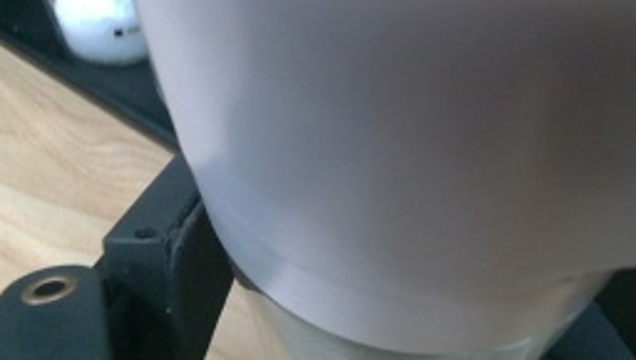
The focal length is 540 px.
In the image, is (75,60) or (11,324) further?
(75,60)

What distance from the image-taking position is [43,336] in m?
0.061

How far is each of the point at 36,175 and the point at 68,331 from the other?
0.199 m

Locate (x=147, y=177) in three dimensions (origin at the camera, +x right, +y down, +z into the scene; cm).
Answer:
(-7.2, -0.2, 23.5)

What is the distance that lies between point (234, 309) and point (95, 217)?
0.071 m

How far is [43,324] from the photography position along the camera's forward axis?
0.063 m

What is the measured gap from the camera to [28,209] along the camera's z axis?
22.6 centimetres

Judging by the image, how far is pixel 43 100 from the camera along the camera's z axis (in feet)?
0.862

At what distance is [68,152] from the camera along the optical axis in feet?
0.801

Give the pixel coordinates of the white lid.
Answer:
(473, 60)

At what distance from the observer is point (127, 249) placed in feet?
0.237

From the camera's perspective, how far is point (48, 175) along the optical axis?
9.33 inches

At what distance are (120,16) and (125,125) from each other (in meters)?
0.049

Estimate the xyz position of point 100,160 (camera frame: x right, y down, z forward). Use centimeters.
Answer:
(-9.4, -0.9, 24.1)

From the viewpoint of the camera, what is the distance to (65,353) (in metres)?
0.059
